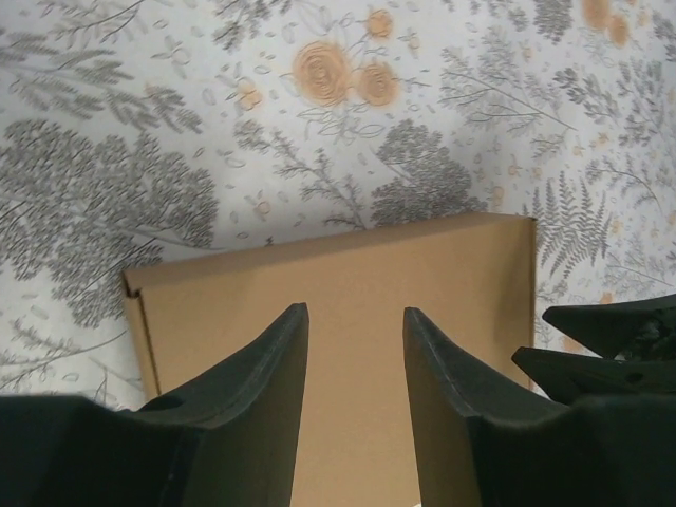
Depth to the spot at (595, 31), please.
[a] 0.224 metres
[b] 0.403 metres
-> b
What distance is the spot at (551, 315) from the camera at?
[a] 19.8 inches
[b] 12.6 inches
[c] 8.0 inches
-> b
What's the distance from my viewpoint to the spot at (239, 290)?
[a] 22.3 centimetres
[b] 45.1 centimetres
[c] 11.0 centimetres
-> a
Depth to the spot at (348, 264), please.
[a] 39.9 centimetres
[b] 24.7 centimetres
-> b
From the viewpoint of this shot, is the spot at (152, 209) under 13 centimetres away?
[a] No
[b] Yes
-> a
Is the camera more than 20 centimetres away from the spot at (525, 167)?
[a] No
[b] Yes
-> b
